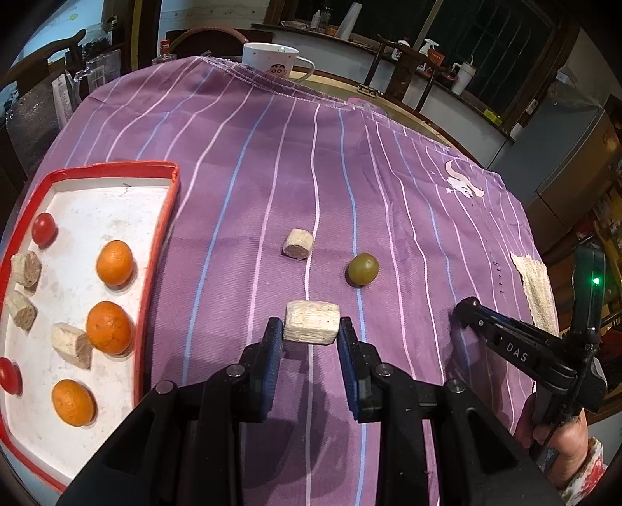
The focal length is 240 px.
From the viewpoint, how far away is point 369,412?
67 millimetres

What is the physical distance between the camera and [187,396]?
0.216 ft

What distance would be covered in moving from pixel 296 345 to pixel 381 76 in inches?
59.86

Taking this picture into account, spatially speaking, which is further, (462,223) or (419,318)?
(462,223)

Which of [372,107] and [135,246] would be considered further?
[372,107]

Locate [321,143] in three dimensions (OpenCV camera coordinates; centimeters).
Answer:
(1.5, -16.4, 30.5)

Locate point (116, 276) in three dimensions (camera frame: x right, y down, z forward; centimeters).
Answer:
(-13.7, 1.1, 12.7)

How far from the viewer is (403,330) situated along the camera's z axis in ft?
0.63

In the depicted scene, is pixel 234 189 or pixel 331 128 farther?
pixel 331 128

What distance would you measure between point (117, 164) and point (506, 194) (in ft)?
2.39

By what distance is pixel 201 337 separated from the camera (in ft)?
0.48

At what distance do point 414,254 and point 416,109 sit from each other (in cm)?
142.1

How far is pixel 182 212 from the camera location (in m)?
0.19

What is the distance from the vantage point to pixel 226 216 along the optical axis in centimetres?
20.0

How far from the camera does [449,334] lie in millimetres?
203

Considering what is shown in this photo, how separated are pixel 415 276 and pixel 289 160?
0.631 ft

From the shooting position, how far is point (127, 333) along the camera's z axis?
11.5 cm

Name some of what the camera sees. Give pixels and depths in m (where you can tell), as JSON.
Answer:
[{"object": "purple striped cloth", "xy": [241, 164], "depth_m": 0.240}, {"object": "red-rimmed tray", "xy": [97, 208]}, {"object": "green grape", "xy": [362, 269], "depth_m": 0.192}, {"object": "pale chunk", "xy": [311, 322], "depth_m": 0.112}]
